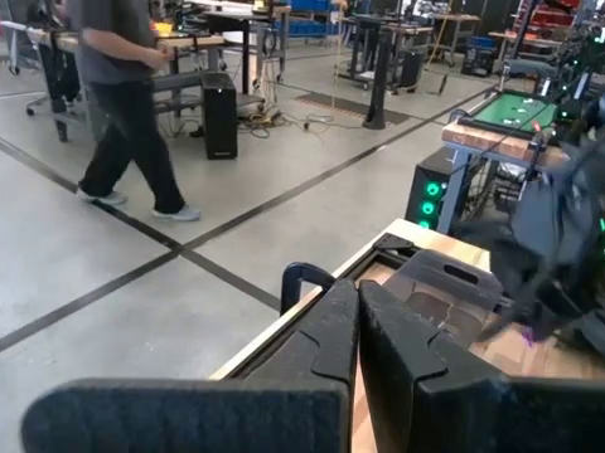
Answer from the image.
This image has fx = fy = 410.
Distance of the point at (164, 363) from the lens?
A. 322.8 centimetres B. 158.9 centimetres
B
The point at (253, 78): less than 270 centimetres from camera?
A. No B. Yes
A
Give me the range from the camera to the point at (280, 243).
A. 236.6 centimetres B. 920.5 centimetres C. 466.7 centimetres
A
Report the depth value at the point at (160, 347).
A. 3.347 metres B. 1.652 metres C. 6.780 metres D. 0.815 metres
B
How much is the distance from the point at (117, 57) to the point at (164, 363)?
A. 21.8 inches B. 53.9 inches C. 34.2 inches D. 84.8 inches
B
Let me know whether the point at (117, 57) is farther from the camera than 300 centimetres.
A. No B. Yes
A
